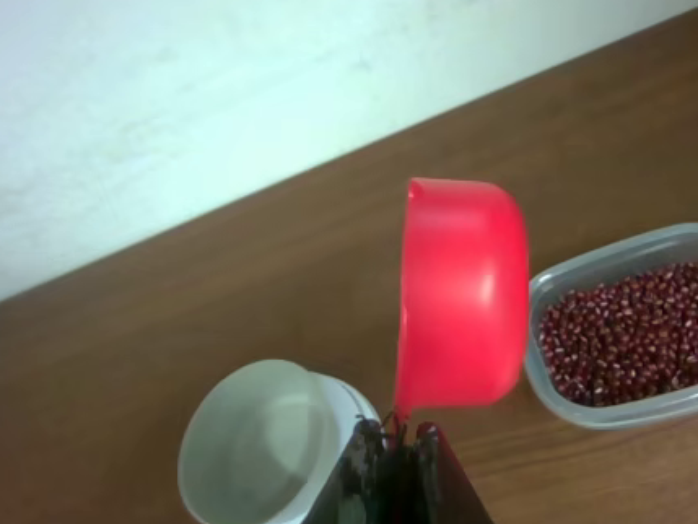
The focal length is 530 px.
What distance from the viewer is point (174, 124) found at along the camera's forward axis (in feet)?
2.020

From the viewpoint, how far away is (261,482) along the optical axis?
16.00 inches

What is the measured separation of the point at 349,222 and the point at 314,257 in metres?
0.055

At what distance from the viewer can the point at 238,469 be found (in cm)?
41.8

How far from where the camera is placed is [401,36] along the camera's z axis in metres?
0.554

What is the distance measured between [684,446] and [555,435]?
3.29 inches

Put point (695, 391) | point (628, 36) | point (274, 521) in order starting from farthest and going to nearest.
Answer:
point (628, 36), point (274, 521), point (695, 391)

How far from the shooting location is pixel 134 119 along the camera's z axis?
0.609 metres

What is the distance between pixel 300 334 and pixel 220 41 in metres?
0.306

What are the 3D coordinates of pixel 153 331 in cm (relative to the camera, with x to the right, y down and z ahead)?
(-22.0, 7.8, 62.9)

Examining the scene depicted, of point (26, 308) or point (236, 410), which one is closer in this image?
point (236, 410)

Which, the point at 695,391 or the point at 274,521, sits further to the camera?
the point at 274,521

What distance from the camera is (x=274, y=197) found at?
674 mm

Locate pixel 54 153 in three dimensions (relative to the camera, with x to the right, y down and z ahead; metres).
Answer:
(-0.332, -0.124, 0.635)

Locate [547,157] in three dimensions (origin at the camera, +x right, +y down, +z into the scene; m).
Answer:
(0.203, -0.108, 0.519)

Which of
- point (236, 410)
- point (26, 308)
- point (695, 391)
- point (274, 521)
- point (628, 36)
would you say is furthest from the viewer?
point (26, 308)

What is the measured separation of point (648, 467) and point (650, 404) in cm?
7.8

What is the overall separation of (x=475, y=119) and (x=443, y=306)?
0.549 meters

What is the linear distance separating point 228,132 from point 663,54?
0.492 meters

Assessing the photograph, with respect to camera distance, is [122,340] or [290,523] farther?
[122,340]

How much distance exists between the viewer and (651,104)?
1.634ft

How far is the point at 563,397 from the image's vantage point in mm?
308

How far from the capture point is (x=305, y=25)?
53.9cm
